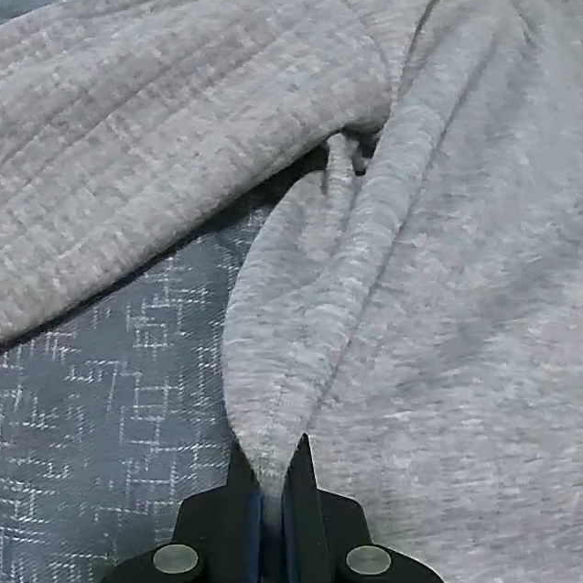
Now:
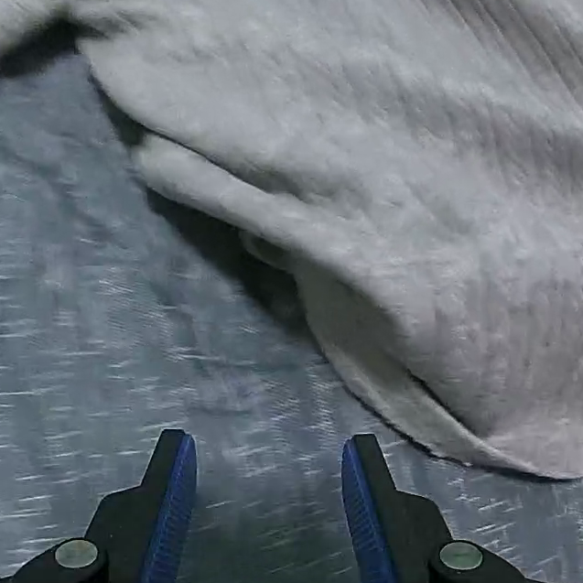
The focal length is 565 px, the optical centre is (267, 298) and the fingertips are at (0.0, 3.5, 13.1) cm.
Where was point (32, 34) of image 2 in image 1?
[306, 161]
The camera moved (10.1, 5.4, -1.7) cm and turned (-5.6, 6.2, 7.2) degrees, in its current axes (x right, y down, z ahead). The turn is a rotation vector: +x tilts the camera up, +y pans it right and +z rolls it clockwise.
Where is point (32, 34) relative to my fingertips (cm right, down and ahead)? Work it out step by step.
In image 1: (306, 161)
Lens distortion: too large to triangulate
Depth by eye ≈ 24.4 cm
Right of the camera ≈ -11.8 cm
Down from the camera ≈ -13.3 cm
From the fingertips = (right, down, depth) − fingertips = (-11.8, -13.3, 24.4) − (0.0, 3.5, 13.1) = (-11.8, -16.8, 11.3) cm
Between the fingers? no
